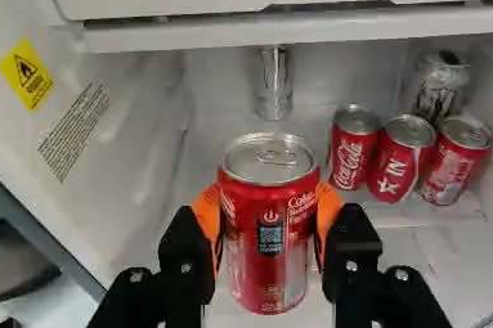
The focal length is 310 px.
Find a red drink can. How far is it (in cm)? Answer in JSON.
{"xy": [464, 145], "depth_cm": 32.2}
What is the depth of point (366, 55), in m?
0.511
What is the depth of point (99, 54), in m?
0.244
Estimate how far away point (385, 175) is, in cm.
36.2
